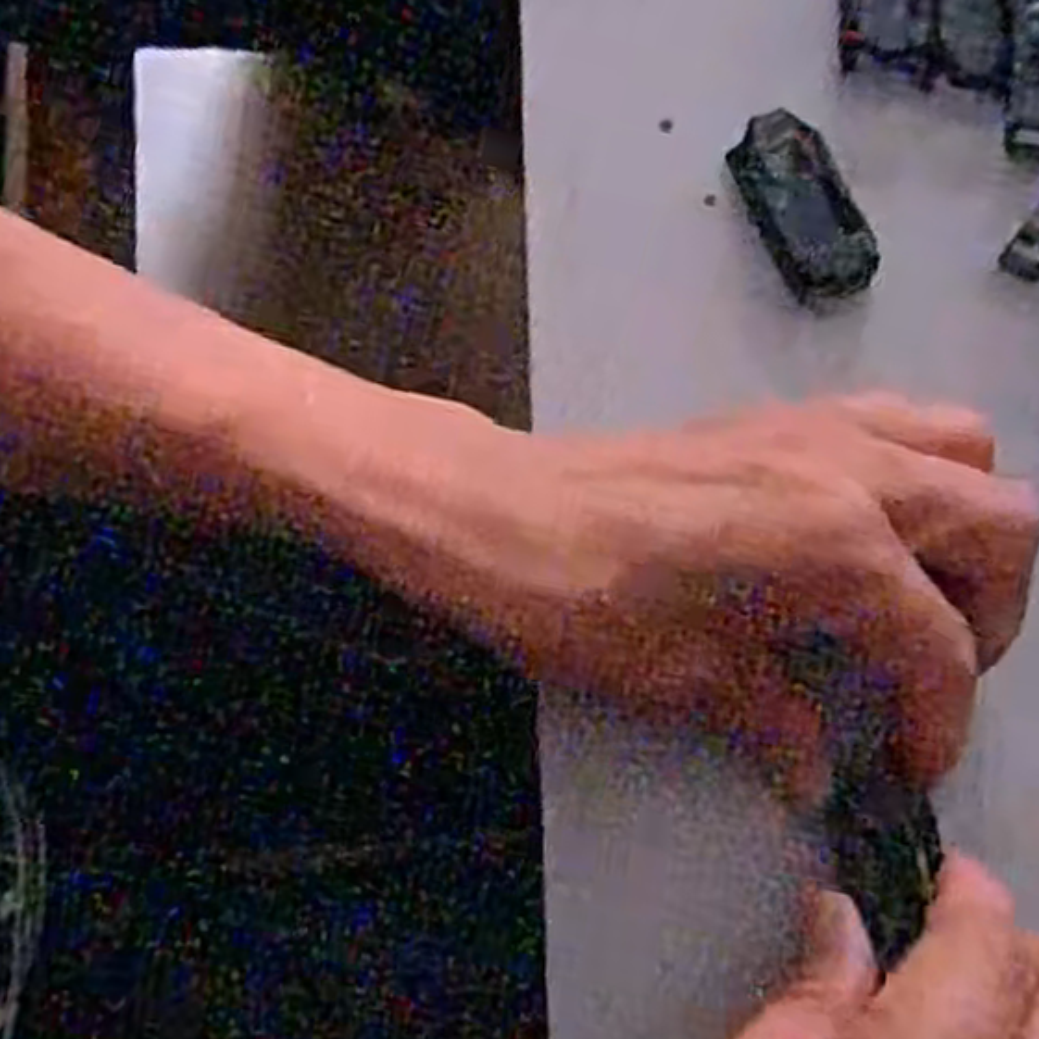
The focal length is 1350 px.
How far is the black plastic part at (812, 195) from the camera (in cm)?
34.0
